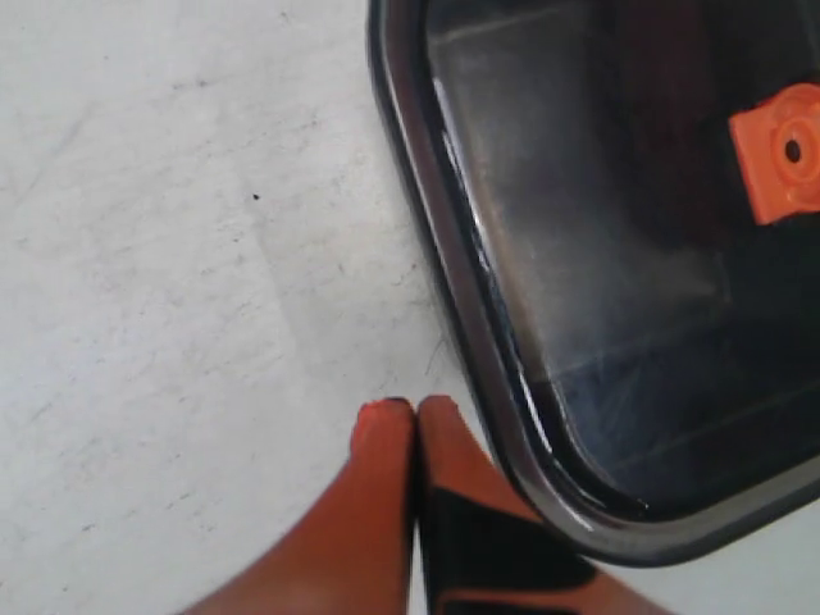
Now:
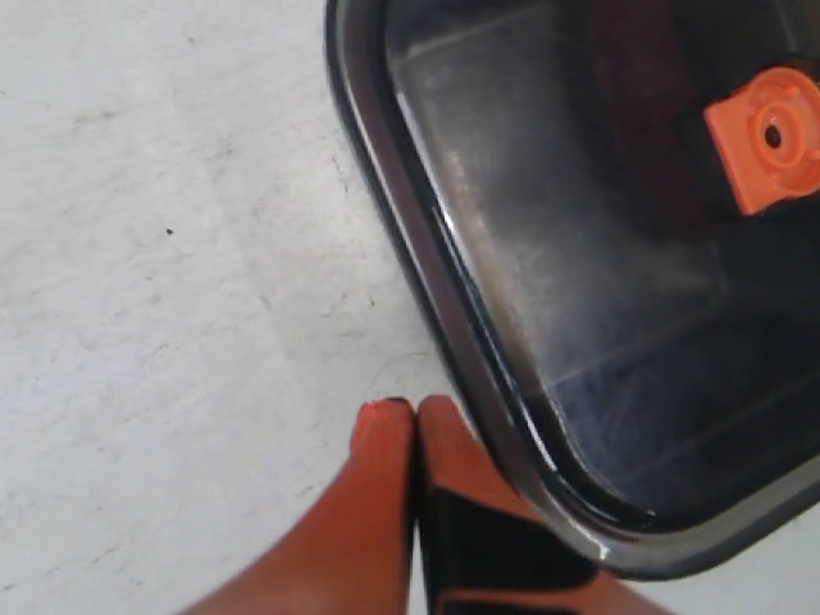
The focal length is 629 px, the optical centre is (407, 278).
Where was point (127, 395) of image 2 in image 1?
[208, 351]
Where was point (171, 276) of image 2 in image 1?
[253, 240]
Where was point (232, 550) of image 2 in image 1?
[297, 504]
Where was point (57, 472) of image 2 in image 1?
[139, 420]
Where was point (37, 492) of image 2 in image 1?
[120, 439]
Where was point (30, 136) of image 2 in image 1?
[129, 99]
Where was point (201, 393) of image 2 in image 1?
[276, 354]
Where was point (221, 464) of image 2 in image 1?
[291, 422]
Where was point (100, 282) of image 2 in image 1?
[188, 242]
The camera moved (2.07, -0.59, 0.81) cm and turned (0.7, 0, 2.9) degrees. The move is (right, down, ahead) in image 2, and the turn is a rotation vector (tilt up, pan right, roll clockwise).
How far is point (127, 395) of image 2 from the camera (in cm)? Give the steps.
In image 1: (208, 351)
Lens distortion: small
With the camera's turn undone = (208, 351) rotated by (-0.7, 0, -2.9) degrees = (212, 369)
Parallax in x = 212 - 127 = 85 px
Pixels from centre = 212 - 407 = -195 px
Depth = (focal length * move right - pixels from centre * move ahead) / parallax = (629 * 2.07 - (-195) * 0.81) / 85 = (1302.03 - (-157.95)) / 85 = 1459.98 / 85 = 17.2 cm
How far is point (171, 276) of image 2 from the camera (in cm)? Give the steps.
In image 1: (253, 240)
Lens distortion: small
With the camera's turn undone = (253, 240) rotated by (-0.7, 0, -2.9) degrees = (252, 256)
Parallax in x = 252 - 171 = 81 px
Pixels from centre = 252 - 407 = -155 px
Depth = (focal length * move right - pixels from centre * move ahead) / parallax = (629 * 2.07 - (-155) * 0.81) / 81 = (1302.03 - (-125.55)) / 81 = 1427.58 / 81 = 17.6 cm
